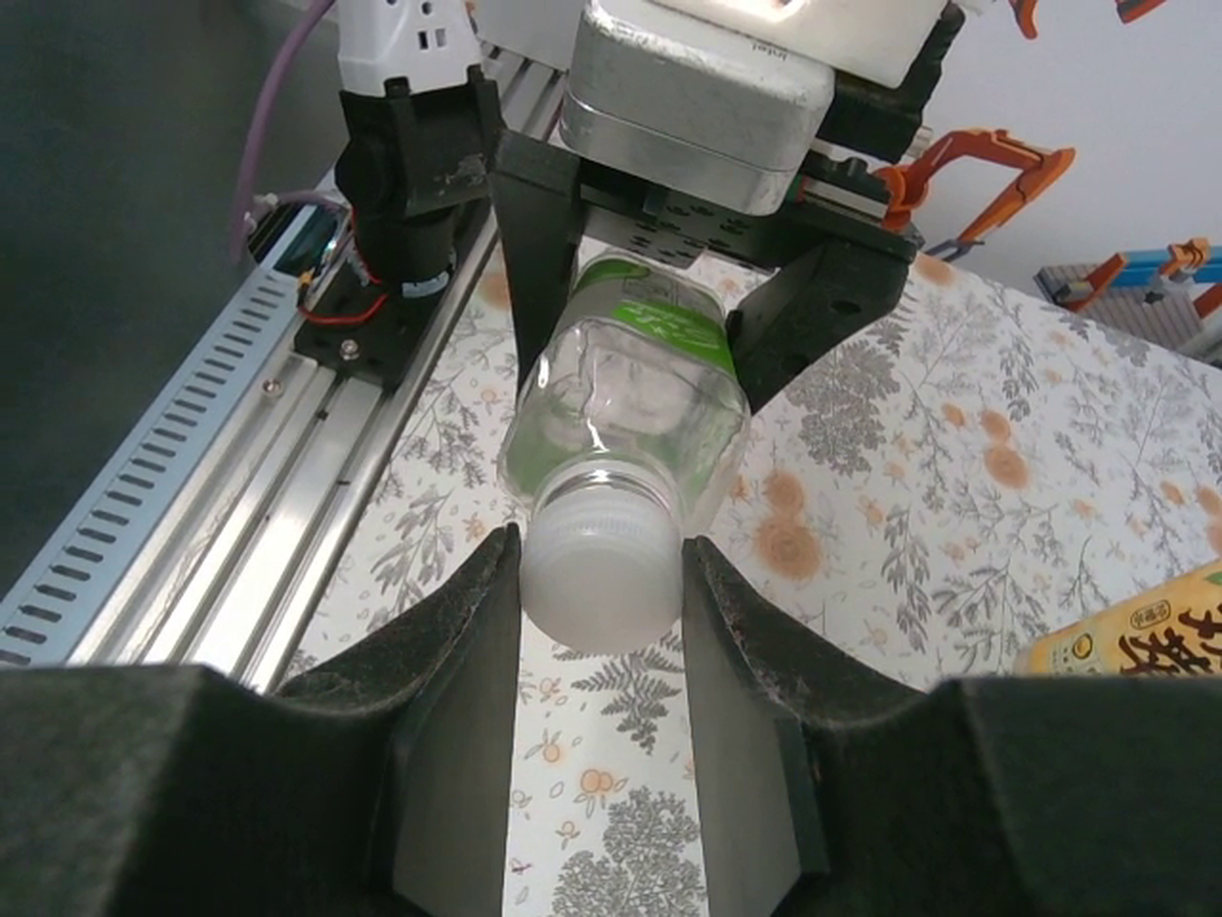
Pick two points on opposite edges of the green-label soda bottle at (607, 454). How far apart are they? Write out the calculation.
Real size ≈ 5.8 cm
Edges: (515, 417), (720, 499)
Size in pixels = √((720 - 515)² + (499 - 417)²) = 221 px
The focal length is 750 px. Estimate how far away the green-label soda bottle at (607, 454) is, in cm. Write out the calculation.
Depth = focal length · real size / size in pixels = 750 · 5.8 / 221 = 19.7 cm
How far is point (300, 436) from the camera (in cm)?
44.0
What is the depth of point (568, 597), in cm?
14.2
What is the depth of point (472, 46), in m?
0.399
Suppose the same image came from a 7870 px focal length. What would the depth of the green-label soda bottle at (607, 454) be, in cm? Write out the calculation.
Depth = focal length · real size / size in pixels = 7870 · 5.8 / 221 = 206.5 cm
